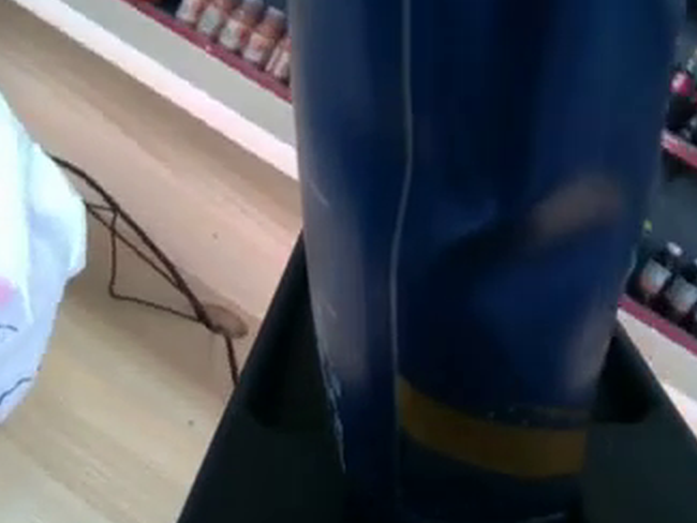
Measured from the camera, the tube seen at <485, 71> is 1.8 inches away.
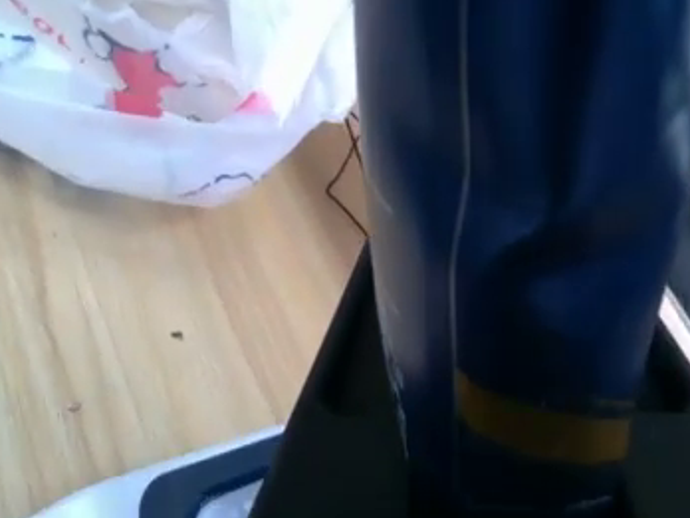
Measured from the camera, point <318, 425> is 3.0 inches away.
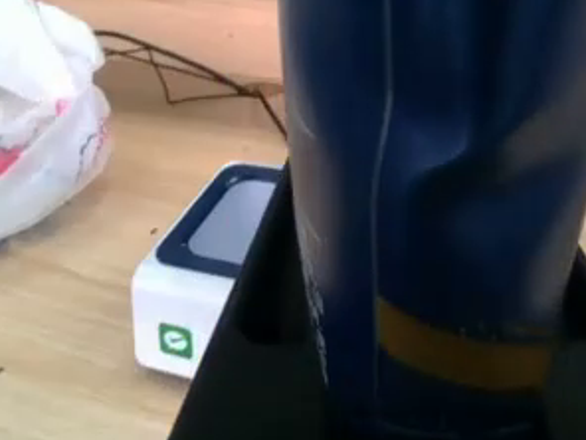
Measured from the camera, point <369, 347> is 2.5 inches away.
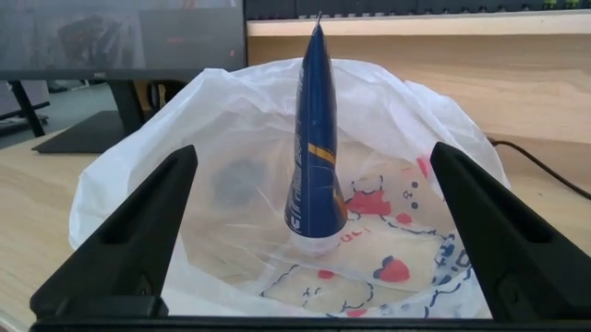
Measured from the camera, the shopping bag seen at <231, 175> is 12.9 inches away.
